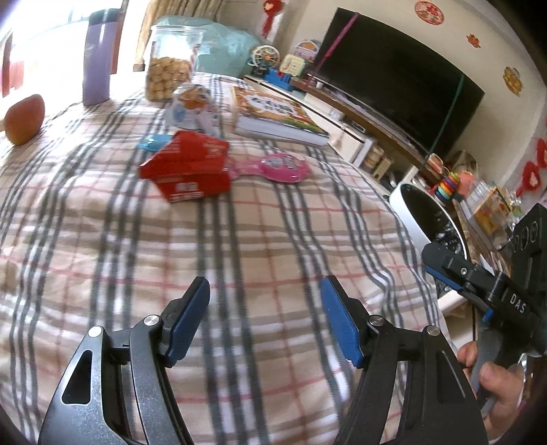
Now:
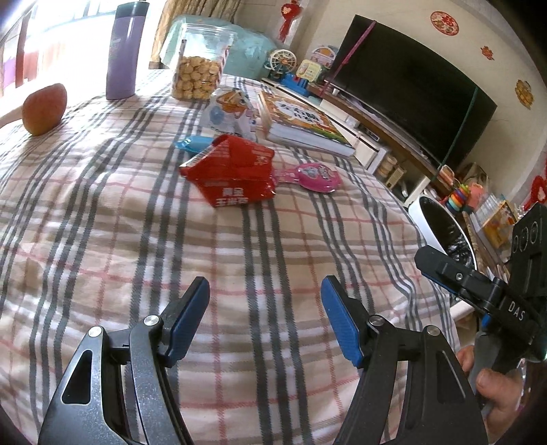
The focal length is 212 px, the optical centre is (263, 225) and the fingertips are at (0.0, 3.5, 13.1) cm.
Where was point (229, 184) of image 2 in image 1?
[183, 179]
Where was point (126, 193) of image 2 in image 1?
[89, 194]
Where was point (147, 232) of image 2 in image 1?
[106, 230]
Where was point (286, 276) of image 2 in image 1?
[240, 269]
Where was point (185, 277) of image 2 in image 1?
[139, 271]
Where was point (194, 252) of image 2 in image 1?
[148, 248]
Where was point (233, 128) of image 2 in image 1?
[195, 124]
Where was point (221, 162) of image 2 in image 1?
[172, 158]
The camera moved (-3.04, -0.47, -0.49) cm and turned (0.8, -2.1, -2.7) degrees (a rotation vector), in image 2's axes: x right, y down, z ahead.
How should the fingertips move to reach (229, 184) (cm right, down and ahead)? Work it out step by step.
Match in image 1: (183, 179)
Lens distortion: too large to triangulate
Depth by eye ~ 16.6 cm
Right of the camera = (x - centre x) * depth / focal length = (229 - 263) * 16.6 / 212 = -2.7 cm
Down from the camera = (y - centre y) * depth / focal length = (184 - 225) * 16.6 / 212 = -3.2 cm
From the fingertips = (right, down, depth) - fingertips = (-2.7, -3.2, 16.6) - (0.0, 3.5, 13.1) = (-2.7, -6.7, 3.5) cm
Between the fingers? no
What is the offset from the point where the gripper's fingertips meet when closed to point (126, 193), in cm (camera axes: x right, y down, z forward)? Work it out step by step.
Match in image 1: (89, 194)
Lens distortion: too large to triangulate
Depth by eye ~ 14.6 cm
Right of the camera ~ -11.2 cm
Down from the camera ~ -2.6 cm
From the fingertips = (right, down, depth) - fingertips = (-11.2, -2.6, 14.6) - (0.0, 3.5, 13.1) = (-11.2, -6.1, 1.5) cm
Between the fingers? no
